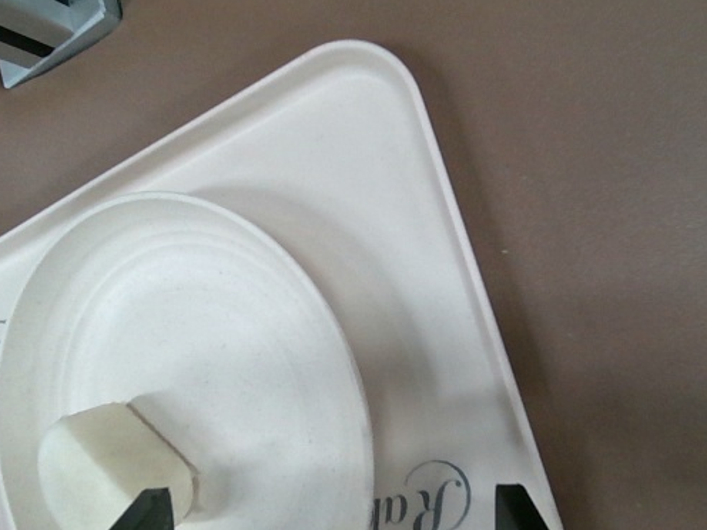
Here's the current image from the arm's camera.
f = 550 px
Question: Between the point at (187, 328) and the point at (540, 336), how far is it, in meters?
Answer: About 0.155 meters, straight-line.

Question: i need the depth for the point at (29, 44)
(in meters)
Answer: 0.274 meters or so.

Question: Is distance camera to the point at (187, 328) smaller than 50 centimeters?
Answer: yep

